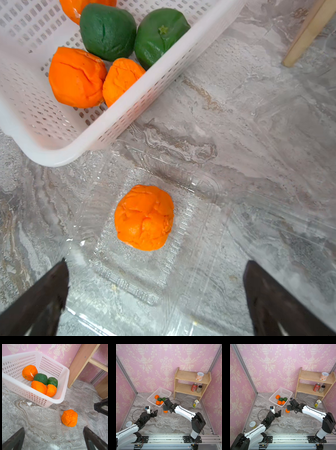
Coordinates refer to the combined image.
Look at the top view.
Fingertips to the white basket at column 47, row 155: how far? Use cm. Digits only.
12.8

